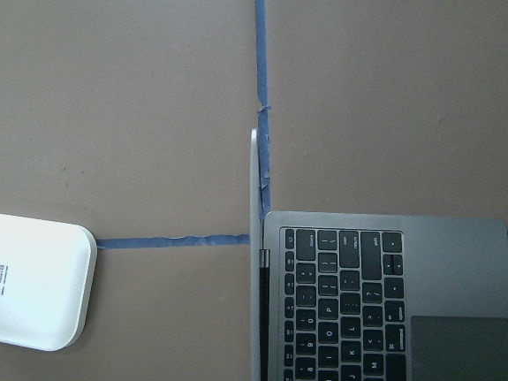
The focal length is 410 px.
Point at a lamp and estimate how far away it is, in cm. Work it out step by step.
Pixel: (18, 289)
Edge pixels: (4, 342), (22, 218)
Size in the image = √((22 − 4)² + (342 − 218)²) = 125 px
Physical size ≈ 12.0 cm
Depth = focal length × physical size / size in the image = 410 × 12.0 / 125 = 39.4 cm
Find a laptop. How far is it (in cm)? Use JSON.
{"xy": [455, 268], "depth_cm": 34.7}
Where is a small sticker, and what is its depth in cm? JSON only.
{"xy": [0, 278], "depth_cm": 39.9}
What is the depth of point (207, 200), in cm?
40.2
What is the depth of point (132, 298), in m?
0.400
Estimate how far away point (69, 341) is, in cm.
38.7
